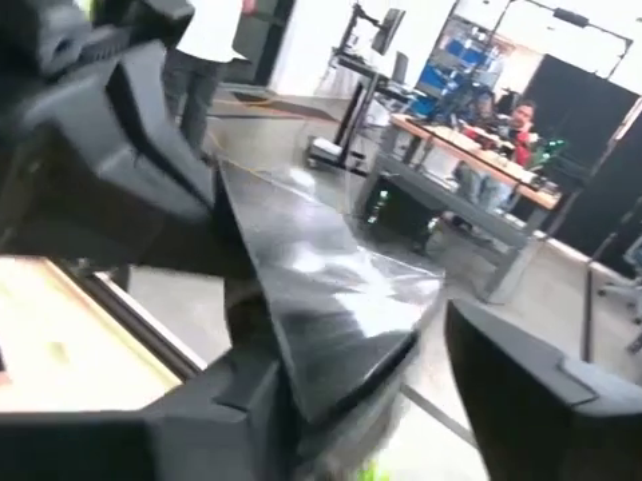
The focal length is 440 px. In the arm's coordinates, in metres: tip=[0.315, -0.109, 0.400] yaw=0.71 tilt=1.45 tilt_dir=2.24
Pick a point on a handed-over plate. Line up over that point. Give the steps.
Handed-over plate: pixel (329, 289)
Going straight down, the gripper lands at: (386, 314)
Offset right in the picture ≈ -0.015 m
Offset up in the picture ≈ 0.002 m
Picture right, in the arm's axes = (cos(yaw), sin(yaw)) = (cos(0.71), sin(0.71)) = (0.758, 0.652)
Picture up, in the arm's axes = (-sin(yaw), cos(yaw)) = (-0.652, 0.758)
Move = offset right × picture right + offset up × picture up = -0.015 × (0.758, 0.652) + 0.002 × (-0.652, 0.758) = (-0.013, -0.008) m
Target = tip + move = (0.315, -0.109) + (-0.013, -0.008) = (0.302, -0.117) m
Distance to move = √((-0.013)² + (-0.008)²) = 0.015 m
Lined up before moving (within 0.02 m)? 0.015 < 0.02, so yes
